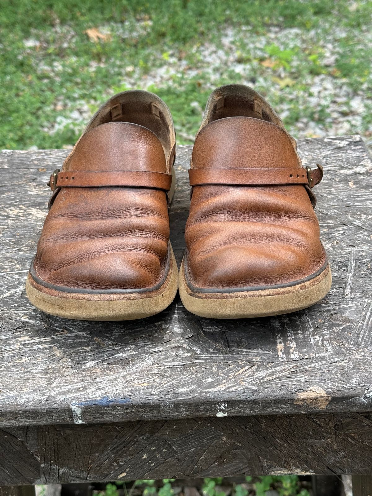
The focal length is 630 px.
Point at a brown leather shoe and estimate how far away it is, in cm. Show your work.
Position in the image: (250, 215)
Edges: (240, 86), (258, 315)
Size in pixels = √((258 - 240)² + (315 - 86)²) = 230 px
Actual size ≈ 17.9 cm
Distance from the camera = focal length · actual size / size in pixels = 630 · 17.9 / 230 = 49.0 cm
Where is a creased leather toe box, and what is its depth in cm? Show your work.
Position in the image: (252, 237)
Edges: (186, 240), (318, 234)
Size in pixels = √((318 - 186)² + (240 - 234)²) = 132 px
Actual size ≈ 10.1 cm
Distance from the camera = focal length · actual size / size in pixels = 630 · 10.1 / 132 = 48.2 cm
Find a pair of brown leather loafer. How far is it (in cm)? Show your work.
Position in the image: (219, 231)
Edges: (41, 236), (314, 201)
Size in pixels = √((314 - 41)² + (236 - 201)²) = 275 px
Actual size ≈ 21.6 cm
Distance from the camera = focal length · actual size / size in pixels = 630 · 21.6 / 275 = 49.5 cm
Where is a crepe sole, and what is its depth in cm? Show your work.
Position in the image: (254, 299)
Edges: (184, 303), (329, 290)
Size in pixels = √((329 - 184)² + (303 - 290)²) = 146 px
Actual size ≈ 10.4 cm
Distance from the camera = focal length · actual size / size in pixels = 630 · 10.4 / 146 = 44.9 cm
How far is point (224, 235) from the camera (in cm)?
48.0
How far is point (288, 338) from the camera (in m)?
0.48
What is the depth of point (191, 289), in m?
0.48
